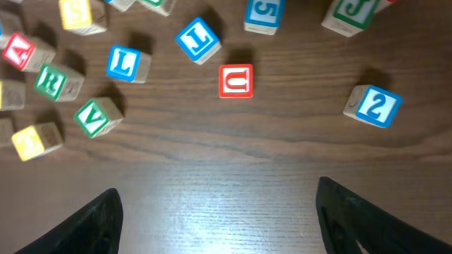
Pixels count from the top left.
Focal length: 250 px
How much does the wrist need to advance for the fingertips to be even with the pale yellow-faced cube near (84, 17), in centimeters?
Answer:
approximately 19 centimeters
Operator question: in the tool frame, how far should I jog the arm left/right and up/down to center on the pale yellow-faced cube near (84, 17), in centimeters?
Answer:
left: 13 centimeters, up: 6 centimeters
